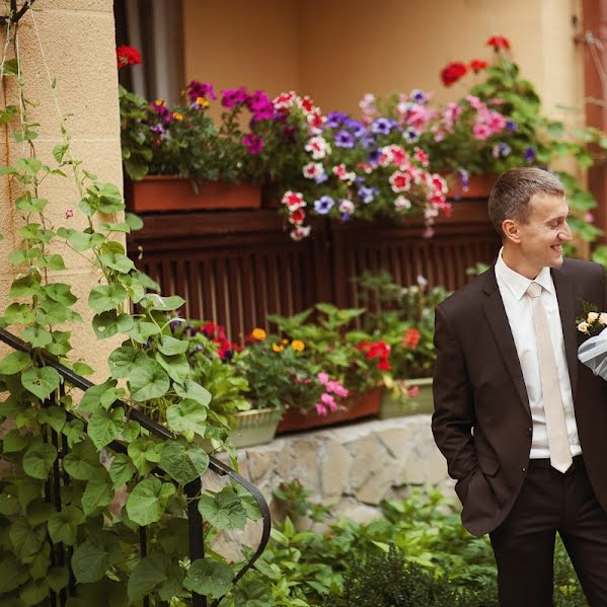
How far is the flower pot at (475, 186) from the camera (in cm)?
725.4
